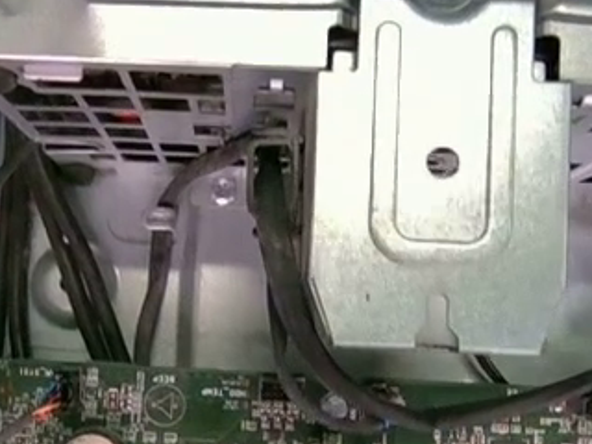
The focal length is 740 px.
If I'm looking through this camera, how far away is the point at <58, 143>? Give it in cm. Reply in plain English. From the lens, the point at <58, 143> is about 20.5 cm away.
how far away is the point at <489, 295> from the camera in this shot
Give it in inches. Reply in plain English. The point at <489, 295> is at a depth of 5.5 in.
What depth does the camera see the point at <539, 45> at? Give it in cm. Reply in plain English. In camera coordinates, the point at <539, 45> has a depth of 15.3 cm.
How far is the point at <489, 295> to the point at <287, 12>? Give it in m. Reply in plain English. The point at <287, 12> lies at a distance from the point at <489, 295> of about 0.066 m.
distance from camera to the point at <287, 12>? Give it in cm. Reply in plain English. The point at <287, 12> has a depth from the camera of 14.8 cm.
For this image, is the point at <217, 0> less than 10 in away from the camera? Yes
